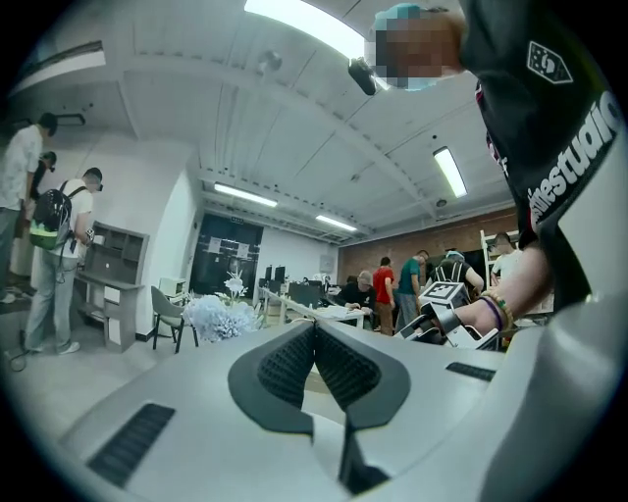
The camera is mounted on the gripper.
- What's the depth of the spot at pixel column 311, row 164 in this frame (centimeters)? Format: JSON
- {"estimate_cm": 238.8}
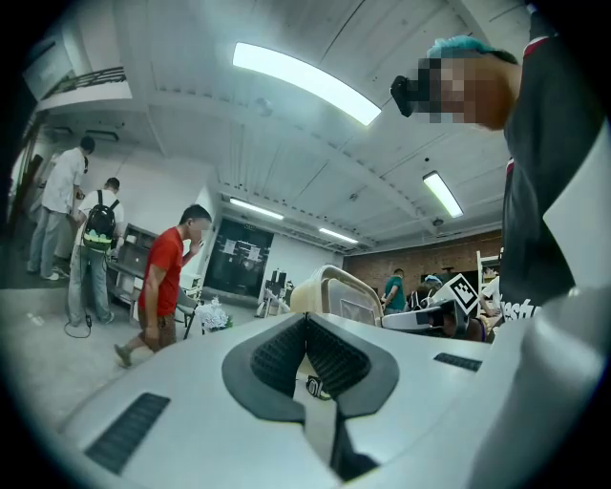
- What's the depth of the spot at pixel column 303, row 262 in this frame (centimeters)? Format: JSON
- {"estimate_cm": 530.7}
